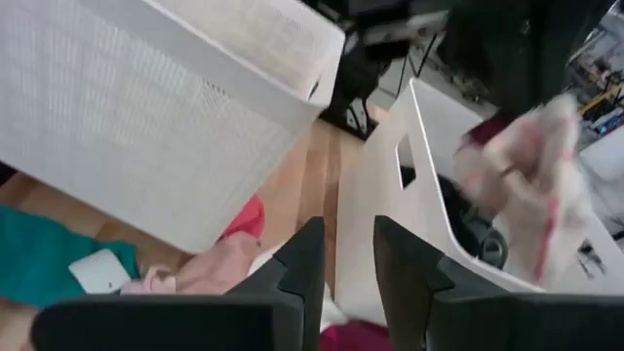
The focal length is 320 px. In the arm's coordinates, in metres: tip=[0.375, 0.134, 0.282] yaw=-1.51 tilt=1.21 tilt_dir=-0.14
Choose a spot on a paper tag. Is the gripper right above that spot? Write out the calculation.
Paper tag: pixel (98, 271)
Spot straight below the gripper: below the image
Gap right in the image ≈ -0.109 m
Gap up in the image ≈ 0.085 m
Image right, in the arm's axes = (cos(yaw), sin(yaw)) = (cos(-1.51), sin(-1.51)) = (0.061, -0.998)
Image up, in the arm's axes = (-sin(yaw), cos(yaw)) = (0.998, 0.061)
Move = gap right × image right + gap up × image up = -0.109 × (0.061, -0.998) + 0.085 × (0.998, 0.061) = (0.078, 0.114) m
New position = tip + move = (0.375, 0.134) + (0.078, 0.114) = (0.453, 0.248) m
Length of the move = √(0.078² + 0.114²) = 0.138 m
Lined up (within 0.02 m)? 0.138 ≥ 0.02, so no
